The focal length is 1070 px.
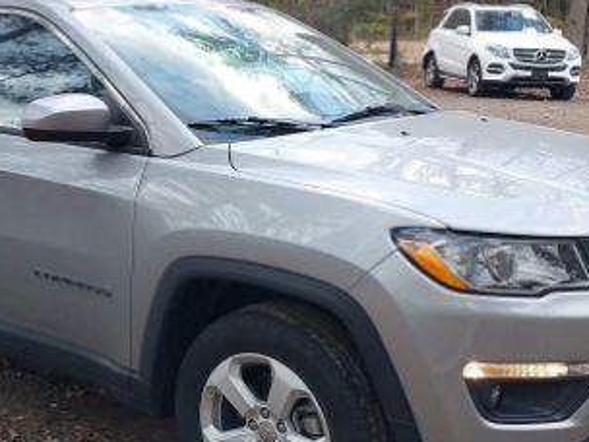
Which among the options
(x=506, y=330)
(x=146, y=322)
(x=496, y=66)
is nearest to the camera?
(x=506, y=330)

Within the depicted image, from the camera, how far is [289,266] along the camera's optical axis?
10.6 feet

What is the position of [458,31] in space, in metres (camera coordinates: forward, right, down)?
(20.12, 2.99, -3.45)

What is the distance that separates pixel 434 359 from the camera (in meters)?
3.01

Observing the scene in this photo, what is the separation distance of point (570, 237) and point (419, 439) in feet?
2.34

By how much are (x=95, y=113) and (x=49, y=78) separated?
58cm

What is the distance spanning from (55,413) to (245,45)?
1.79m

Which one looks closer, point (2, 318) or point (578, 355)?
point (578, 355)

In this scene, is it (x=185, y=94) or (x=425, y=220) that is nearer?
(x=425, y=220)

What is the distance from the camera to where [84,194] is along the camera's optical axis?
150 inches

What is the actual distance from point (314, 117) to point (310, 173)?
72cm

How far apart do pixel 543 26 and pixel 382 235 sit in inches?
693

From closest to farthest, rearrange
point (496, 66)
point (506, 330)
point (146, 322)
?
point (506, 330) < point (146, 322) < point (496, 66)

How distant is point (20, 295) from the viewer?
406 cm

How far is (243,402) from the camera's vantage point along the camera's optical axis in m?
3.42

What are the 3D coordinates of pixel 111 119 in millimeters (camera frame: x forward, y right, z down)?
(3730, -639, -354)

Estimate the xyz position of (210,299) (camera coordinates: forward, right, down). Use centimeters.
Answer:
(363, -29, 27)

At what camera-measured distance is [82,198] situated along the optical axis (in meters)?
3.81

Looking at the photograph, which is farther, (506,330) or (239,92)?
(239,92)

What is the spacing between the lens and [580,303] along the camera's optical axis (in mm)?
3055

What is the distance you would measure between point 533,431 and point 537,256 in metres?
0.49

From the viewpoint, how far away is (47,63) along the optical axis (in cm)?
412

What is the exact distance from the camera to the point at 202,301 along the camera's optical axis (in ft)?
11.9
